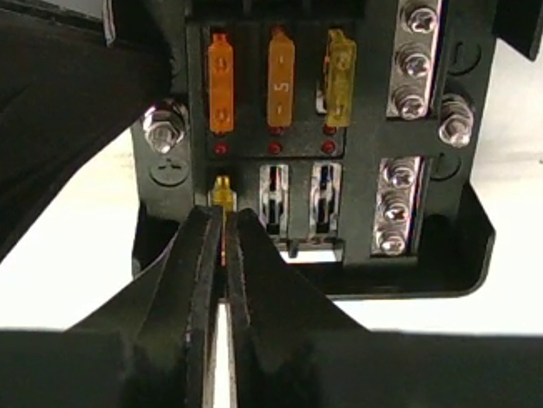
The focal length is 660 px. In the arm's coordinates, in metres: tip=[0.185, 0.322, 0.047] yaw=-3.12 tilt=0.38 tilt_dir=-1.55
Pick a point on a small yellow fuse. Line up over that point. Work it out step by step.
Small yellow fuse: pixel (225, 190)
Spot straight below the gripper: (211, 185)
Offset right in the image: about 0.004 m
Offset up in the image: about 0.000 m
Image right, in the arm's axes = (cos(yaw), sin(yaw)) = (cos(-3.12), sin(-3.12)) = (-1.000, -0.022)
Image up, in the arm's axes = (-sin(yaw), cos(yaw)) = (0.022, -1.000)
Move = offset right * image right + offset up * image up = 0.004 * (-1.000, -0.022) + 0.000 * (0.022, -1.000) = (-0.004, 0.000) m
Target = tip + move = (0.185, 0.322) + (-0.004, 0.000) = (0.181, 0.322) m
Distance to move = sqrt((-0.004)^2 + 0.000^2) = 0.004 m
Lined up to begin with (within 0.02 m)? 0.004 < 0.02, so yes
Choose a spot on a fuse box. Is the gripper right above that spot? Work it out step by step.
Fuse box: pixel (330, 122)
Spot straight below the gripper: (211, 185)
Offset right in the image: about 0.027 m
Offset up in the image: about 0.019 m
Image right, in the arm's axes = (cos(yaw), sin(yaw)) = (cos(-3.12), sin(-3.12)) = (-1.000, -0.022)
Image up, in the arm's axes = (-sin(yaw), cos(yaw)) = (0.022, -1.000)
Move = offset right * image right + offset up * image up = 0.027 * (-1.000, -0.022) + 0.019 * (0.022, -1.000) = (-0.027, -0.020) m
Target = tip + move = (0.185, 0.322) + (-0.027, -0.020) = (0.158, 0.302) m
Distance to move = sqrt((-0.027)^2 + (-0.020)^2) = 0.034 m
Lined up (within 0.02 m)? 0.034 >= 0.02, so no
